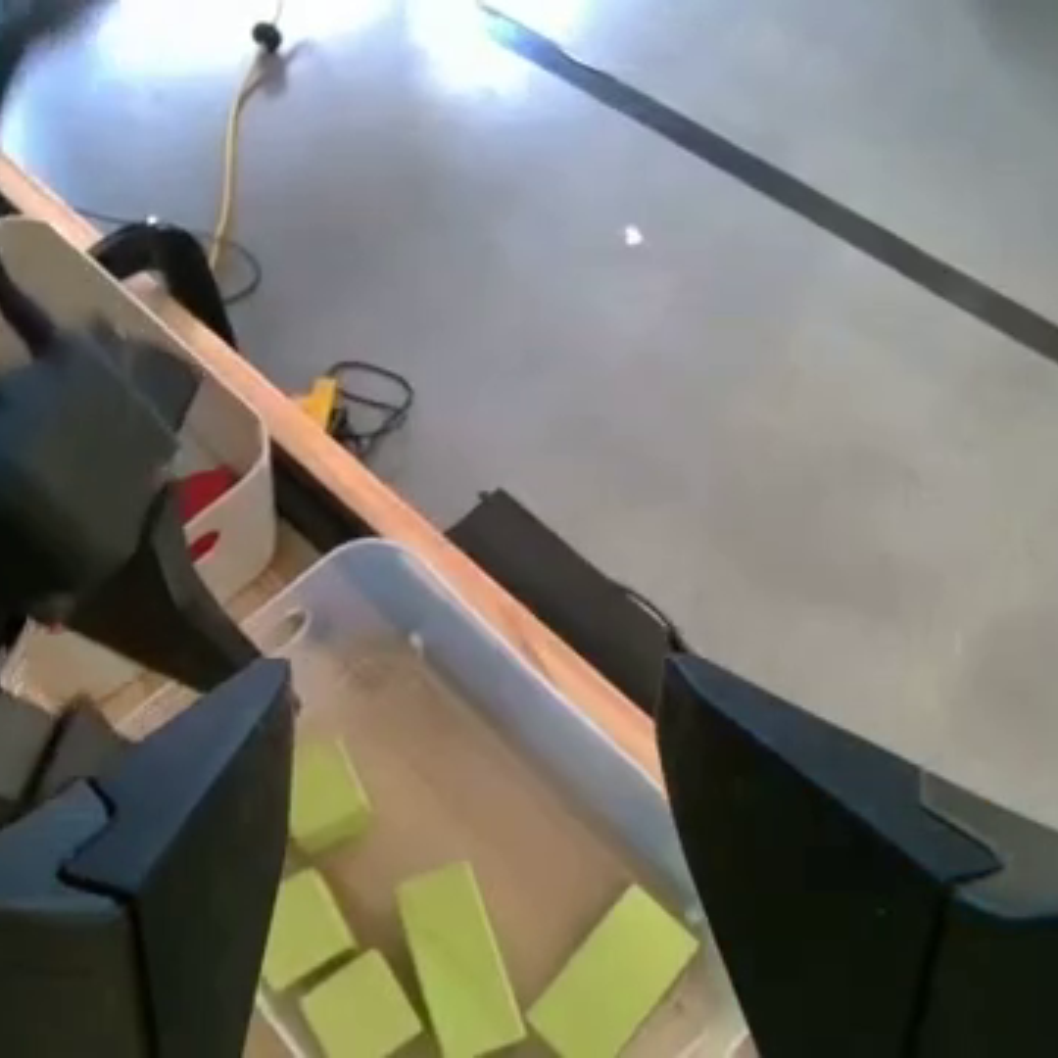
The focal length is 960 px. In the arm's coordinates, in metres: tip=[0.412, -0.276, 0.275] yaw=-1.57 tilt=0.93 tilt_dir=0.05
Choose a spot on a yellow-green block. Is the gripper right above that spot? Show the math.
Yellow-green block: pixel (468, 988)
Where the gripper would land: (480, 990)
Error right in the image ≈ -0.004 m
Error up in the image ≈ 0.000 m
Image right, in the arm's axes = (cos(yaw), sin(yaw)) = (cos(-1.57), sin(-1.57)) = (0.001, -1.000)
Image up, in the arm's axes = (-sin(yaw), cos(yaw)) = (1.000, 0.001)
Move = error right * image right + error up * image up = -0.004 * (0.001, -1.000) + 0.000 * (1.000, 0.001) = (0.000, 0.004) m
Goal = tip + move = (0.412, -0.276) + (0.000, 0.004) = (0.412, -0.272) m
Length of the move = sqrt(0.000^2 + 0.004^2) = 0.004 m
Lined up (within 0.02 m)? 0.004 < 0.02, so yes
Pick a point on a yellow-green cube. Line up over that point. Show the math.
Yellow-green cube: pixel (357, 1009)
Where the gripper would land: (480, 990)
Error right in the image ≈ -0.041 m
Error up in the image ≈ -0.007 m
Image right, in the arm's axes = (cos(yaw), sin(yaw)) = (cos(-1.57), sin(-1.57)) = (0.001, -1.000)
Image up, in the arm's axes = (-sin(yaw), cos(yaw)) = (1.000, 0.001)
Move = error right * image right + error up * image up = -0.041 * (0.001, -1.000) + (-0.007) * (1.000, 0.001) = (-0.007, 0.041) m
Goal = tip + move = (0.412, -0.276) + (-0.007, 0.041) = (0.405, -0.235) m
Length of the move = sqrt((-0.007)^2 + 0.041^2) = 0.042 m
Already lined up (within 0.02 m)? 0.042 >= 0.02, so no
